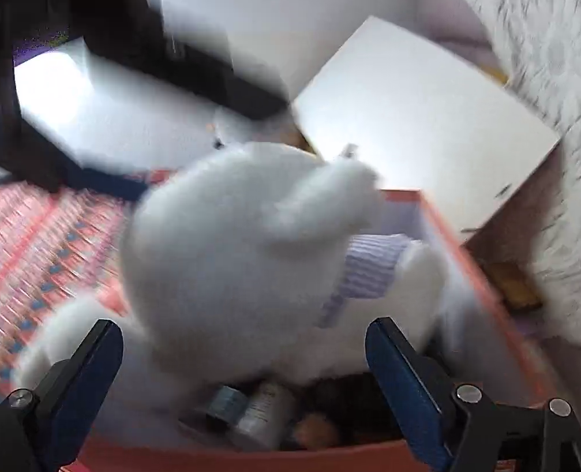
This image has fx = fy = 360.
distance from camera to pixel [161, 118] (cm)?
Roughly 79.7 centimetres.

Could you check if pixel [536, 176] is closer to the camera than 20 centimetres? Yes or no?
no

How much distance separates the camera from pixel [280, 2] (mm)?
Looks like 700 millimetres.

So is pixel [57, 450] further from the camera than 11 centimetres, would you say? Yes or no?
no

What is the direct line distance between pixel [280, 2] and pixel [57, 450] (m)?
0.875 metres or so.

